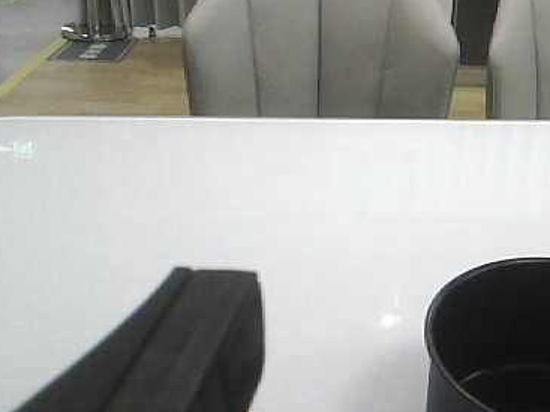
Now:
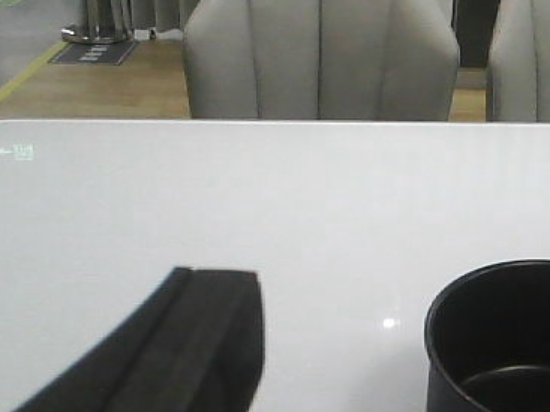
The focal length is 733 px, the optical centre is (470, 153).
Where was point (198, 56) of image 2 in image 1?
[197, 53]
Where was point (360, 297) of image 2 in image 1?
[360, 295]
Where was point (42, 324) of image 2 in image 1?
[42, 322]
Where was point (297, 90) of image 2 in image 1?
[296, 88]
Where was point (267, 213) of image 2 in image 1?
[267, 211]
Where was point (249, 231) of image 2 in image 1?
[249, 229]
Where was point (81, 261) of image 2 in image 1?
[81, 259]
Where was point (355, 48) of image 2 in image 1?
[355, 46]
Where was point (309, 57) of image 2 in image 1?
[309, 55]
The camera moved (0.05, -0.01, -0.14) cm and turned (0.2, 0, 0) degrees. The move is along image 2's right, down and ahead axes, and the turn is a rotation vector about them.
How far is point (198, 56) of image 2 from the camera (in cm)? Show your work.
Match in image 1: (197, 53)
Lens distortion: small
With the camera's turn undone = (197, 53) rotated by (-0.2, 0, 0) degrees = (197, 56)
Disparity in x = 197 - 198 = -1 px, too small to triangulate
Depth ≈ 122.4 cm
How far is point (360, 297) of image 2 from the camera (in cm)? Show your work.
Match in image 1: (360, 295)
Lens distortion: small
With the camera's turn undone = (360, 295) rotated by (-0.2, 0, 0) degrees = (360, 298)
Disparity in y = 298 - 297 = 1 px, too small to triangulate
Depth ≈ 59.0 cm
